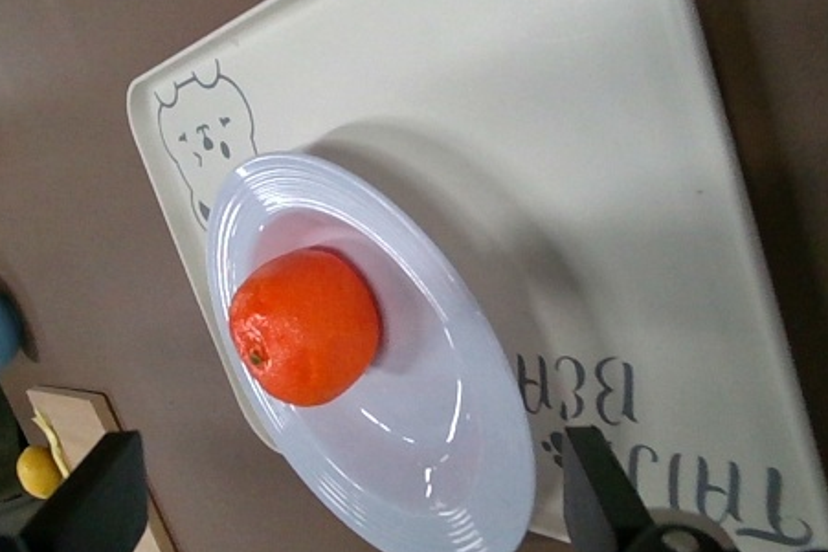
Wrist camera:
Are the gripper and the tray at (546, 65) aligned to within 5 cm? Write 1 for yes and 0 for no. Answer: 0
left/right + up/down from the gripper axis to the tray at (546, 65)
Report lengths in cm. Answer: 6.1 cm right and 8.9 cm up
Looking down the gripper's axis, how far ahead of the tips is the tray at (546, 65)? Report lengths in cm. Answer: 9.1 cm
